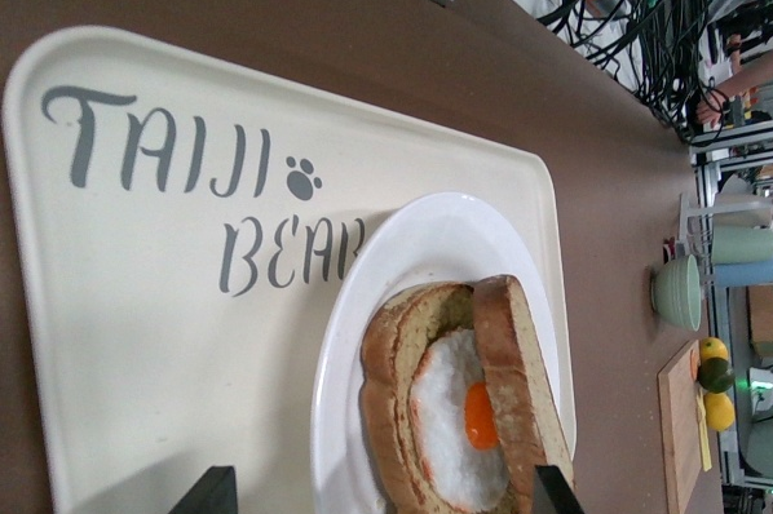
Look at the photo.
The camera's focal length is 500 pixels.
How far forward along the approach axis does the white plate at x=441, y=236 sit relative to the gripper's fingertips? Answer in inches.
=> 4.4 in.
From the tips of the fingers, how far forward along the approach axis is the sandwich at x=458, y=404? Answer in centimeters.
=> 7.7 cm.
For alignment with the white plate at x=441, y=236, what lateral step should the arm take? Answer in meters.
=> Right by 0.023 m.
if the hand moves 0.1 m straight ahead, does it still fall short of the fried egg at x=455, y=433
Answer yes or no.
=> No.
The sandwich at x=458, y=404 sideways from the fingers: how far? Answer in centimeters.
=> Right by 3.0 cm.
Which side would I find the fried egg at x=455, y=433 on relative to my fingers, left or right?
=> Right.
